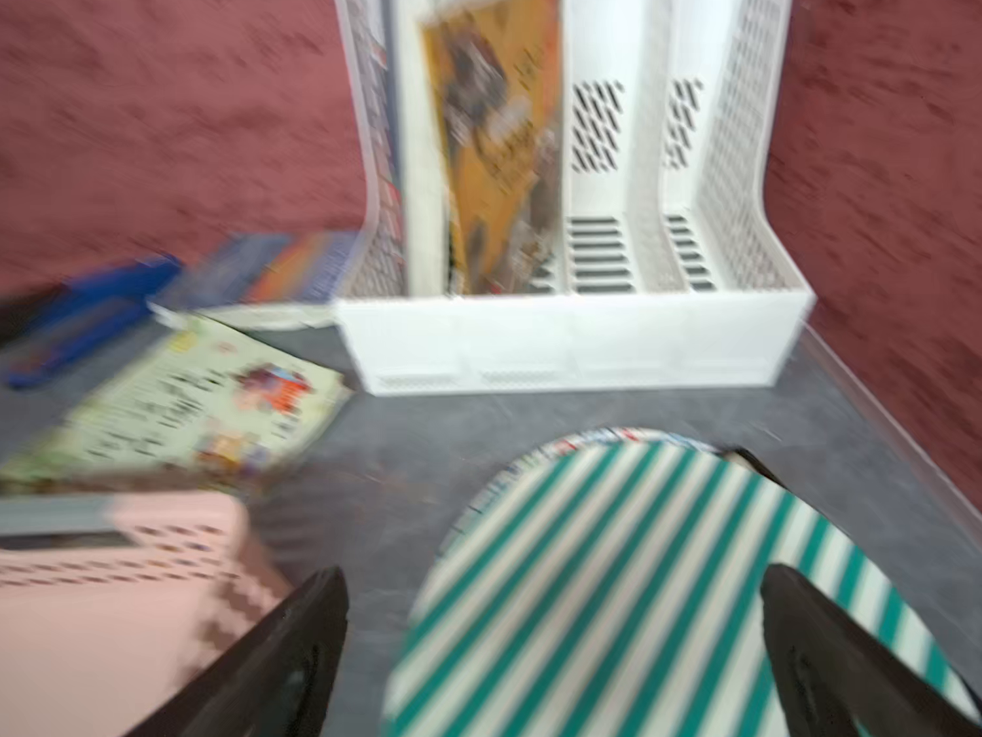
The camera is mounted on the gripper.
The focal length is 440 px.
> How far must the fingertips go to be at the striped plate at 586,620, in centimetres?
around 14.8 centimetres
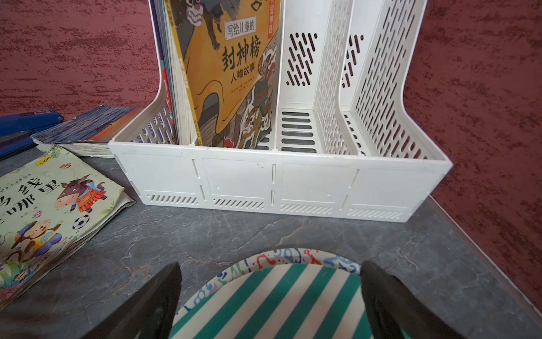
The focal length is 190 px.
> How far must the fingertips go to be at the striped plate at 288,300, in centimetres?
around 7.1 centimetres
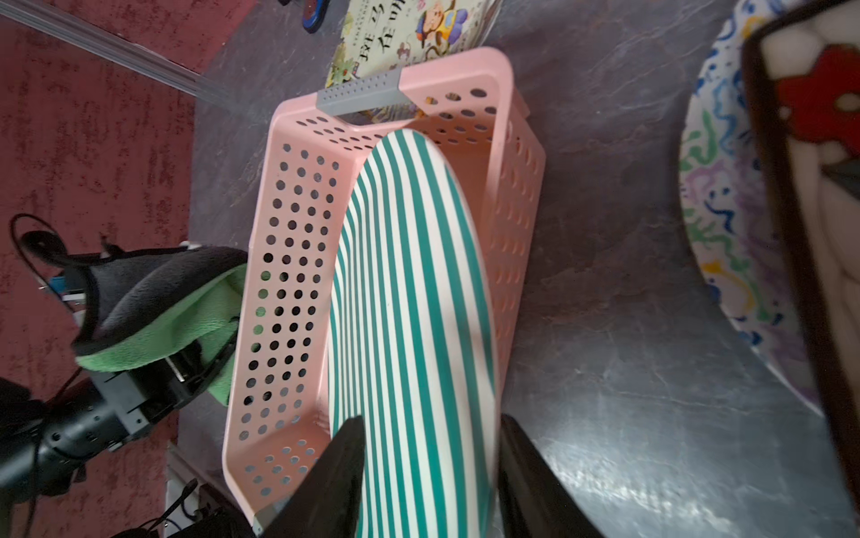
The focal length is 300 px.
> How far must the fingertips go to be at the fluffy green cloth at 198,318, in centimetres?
around 24.4 centimetres
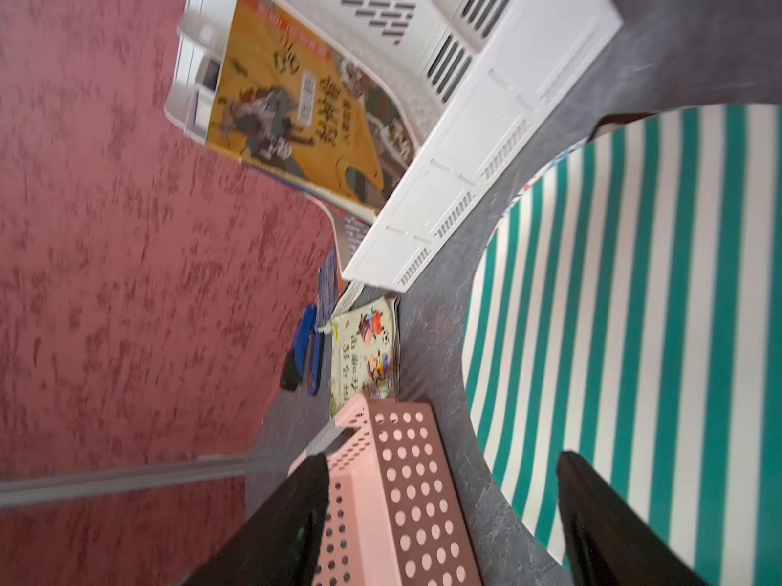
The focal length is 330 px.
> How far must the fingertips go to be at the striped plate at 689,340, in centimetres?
around 14.5 centimetres
